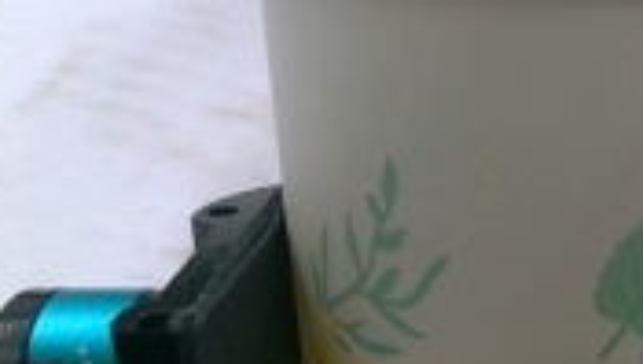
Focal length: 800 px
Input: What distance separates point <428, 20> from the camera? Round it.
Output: 6 cm
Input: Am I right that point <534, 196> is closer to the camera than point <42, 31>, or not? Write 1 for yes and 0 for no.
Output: 1
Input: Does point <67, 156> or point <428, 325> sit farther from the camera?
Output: Point <67, 156>
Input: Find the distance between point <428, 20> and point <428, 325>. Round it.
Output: 3 cm
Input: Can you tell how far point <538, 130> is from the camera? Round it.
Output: 6 cm
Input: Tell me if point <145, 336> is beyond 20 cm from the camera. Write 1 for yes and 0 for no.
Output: 0
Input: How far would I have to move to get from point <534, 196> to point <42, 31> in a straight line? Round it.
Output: 26 cm
